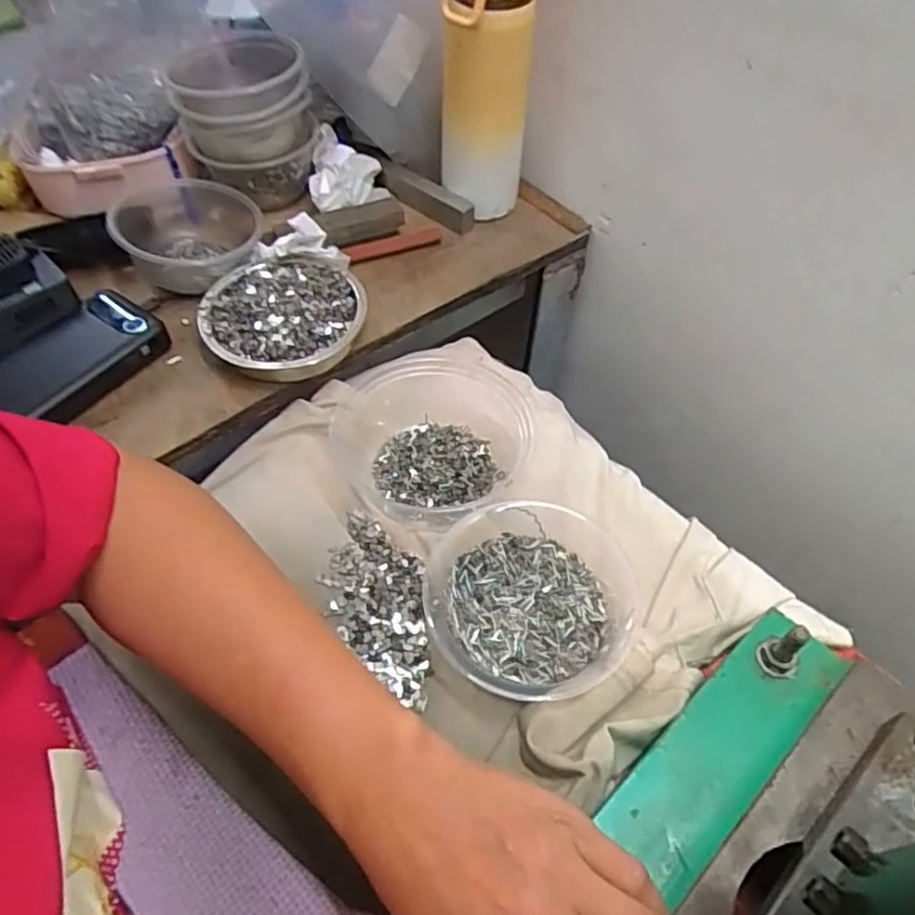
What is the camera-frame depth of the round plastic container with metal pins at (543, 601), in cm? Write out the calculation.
Opposite edges: (423, 601), (637, 601)
Actual span across the view ≈ 13.0 cm
Apparent span = 637 - 423 = 214 px
Focal length ≈ 680 px
Distance = focal length * actual span / apparent span = 680 * 13.0 / 214 = 41.3 cm
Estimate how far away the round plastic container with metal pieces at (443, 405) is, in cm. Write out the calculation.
Opposite edges: (329, 438), (531, 438)
Actual span across the view ≈ 14.7 cm
Apparent span = 531 - 329 = 202 px
Distance = focal length * actual span / apparent span = 680 * 14.7 / 202 = 49.5 cm
